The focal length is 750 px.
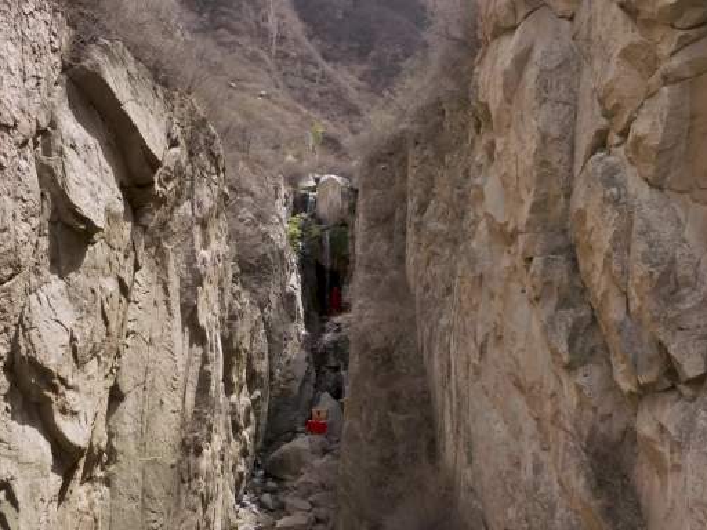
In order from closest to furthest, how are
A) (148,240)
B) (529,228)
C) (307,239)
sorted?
(529,228)
(148,240)
(307,239)

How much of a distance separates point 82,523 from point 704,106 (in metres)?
5.14

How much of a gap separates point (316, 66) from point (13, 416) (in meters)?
35.1

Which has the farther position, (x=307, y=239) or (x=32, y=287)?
(x=307, y=239)

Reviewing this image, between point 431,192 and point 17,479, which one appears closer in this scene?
point 17,479

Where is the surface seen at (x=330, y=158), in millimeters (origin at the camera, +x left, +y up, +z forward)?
(922, 4317, 30096)

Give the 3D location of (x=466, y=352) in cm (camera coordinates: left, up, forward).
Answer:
(-120, -94, 800)

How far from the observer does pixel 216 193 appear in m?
9.73

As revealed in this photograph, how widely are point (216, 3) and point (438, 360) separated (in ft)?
98.5

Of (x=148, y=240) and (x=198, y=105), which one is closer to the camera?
(x=148, y=240)

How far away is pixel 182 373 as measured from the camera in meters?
7.90

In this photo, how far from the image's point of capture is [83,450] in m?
5.46

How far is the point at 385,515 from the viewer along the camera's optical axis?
34.0 ft

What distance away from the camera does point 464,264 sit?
807cm

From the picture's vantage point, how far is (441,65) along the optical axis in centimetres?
972

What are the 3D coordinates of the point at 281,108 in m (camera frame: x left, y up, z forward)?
(3.06, 6.61, 31.42)

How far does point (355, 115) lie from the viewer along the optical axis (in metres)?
36.9

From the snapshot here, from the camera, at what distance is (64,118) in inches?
210

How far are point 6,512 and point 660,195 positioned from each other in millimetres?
4248

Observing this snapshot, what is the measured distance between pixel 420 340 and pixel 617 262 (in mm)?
6837

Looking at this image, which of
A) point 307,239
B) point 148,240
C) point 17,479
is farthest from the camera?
point 307,239

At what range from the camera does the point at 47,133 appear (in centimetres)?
507

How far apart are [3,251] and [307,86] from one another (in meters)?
33.6
